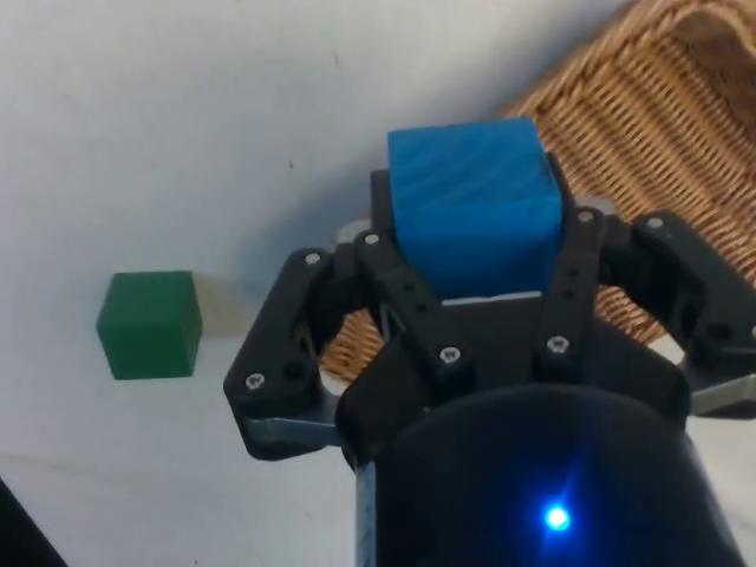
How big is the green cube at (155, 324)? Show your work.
Actual size ≈ 7.0 cm
Endpoints: (97, 327), (201, 323)
Size in pixels = √((201 - 97)² + (327 - 323)²) = 104 px
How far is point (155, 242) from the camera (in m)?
0.453
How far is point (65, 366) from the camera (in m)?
0.520
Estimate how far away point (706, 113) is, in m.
0.405
